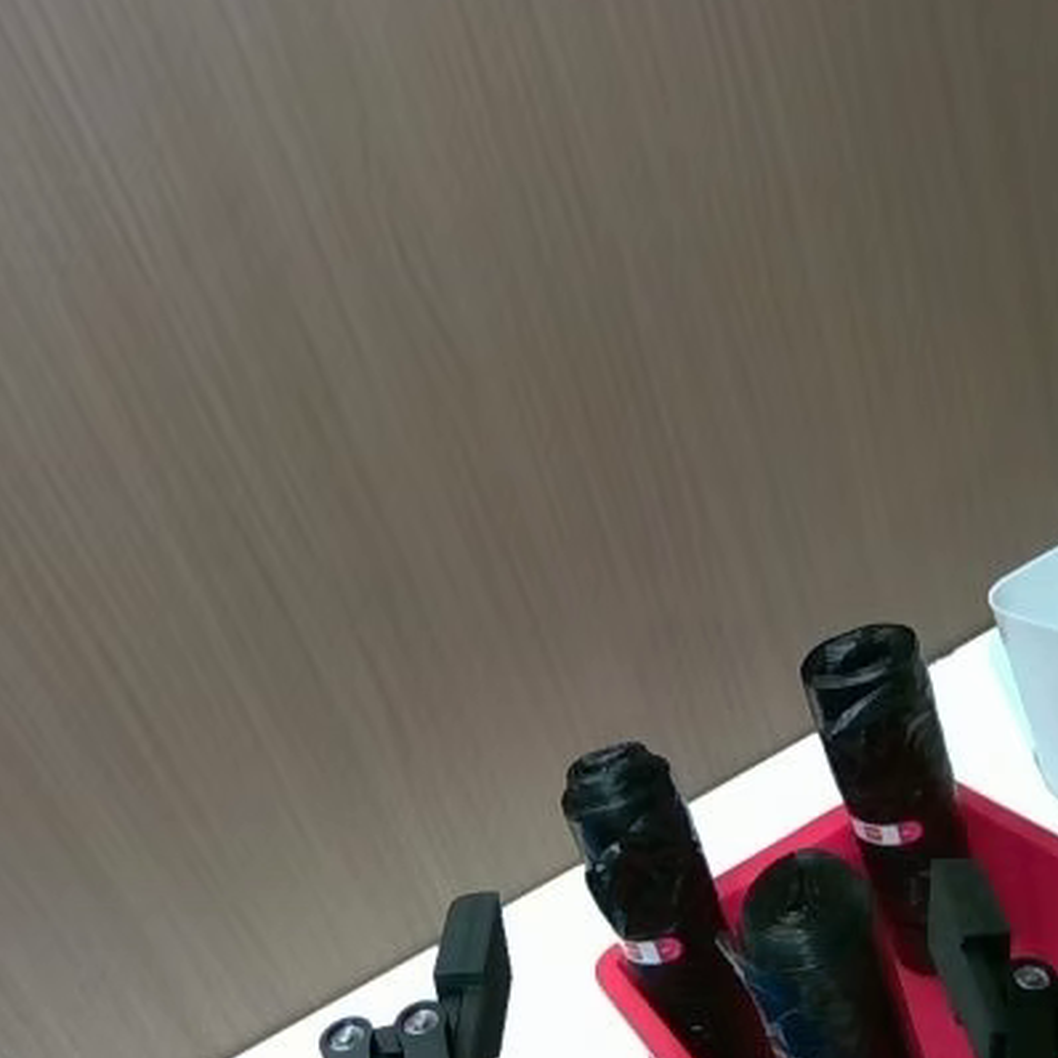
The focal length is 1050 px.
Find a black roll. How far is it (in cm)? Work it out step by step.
Position in the image: (649, 875)
Edges: (622, 951), (721, 914)
Apparent span = sqrt((721 - 622)^2 + (951 - 914)^2) = 106 px
Real span ≈ 3.9 cm
Distance from the camera = focal length * real span / apparent span = 1050 * 3.9 / 106 = 38.6 cm
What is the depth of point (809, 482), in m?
0.64
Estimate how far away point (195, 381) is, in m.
0.48
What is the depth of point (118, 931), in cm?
50.2
